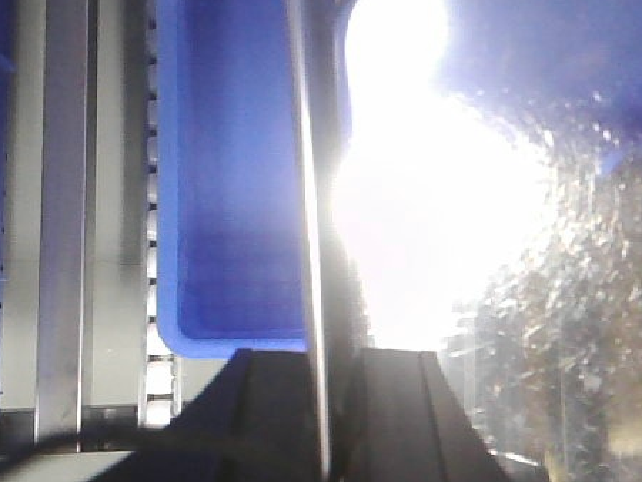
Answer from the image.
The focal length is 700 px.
Q: What is the distance between the camera and the point at (294, 4), in millimeters? Roughly is fine. Don't use digits.
A: One hundred seventeen millimetres
Q: Work out how far the point at (267, 143) is from the camera's viewpoint. (Unit: millimeters) Roughly is fine. Don't use digits.
A: Six hundred ninety-nine millimetres
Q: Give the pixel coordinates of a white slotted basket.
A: Not visible
Q: Find a blue bin and give the pixel.
A: (223, 151)
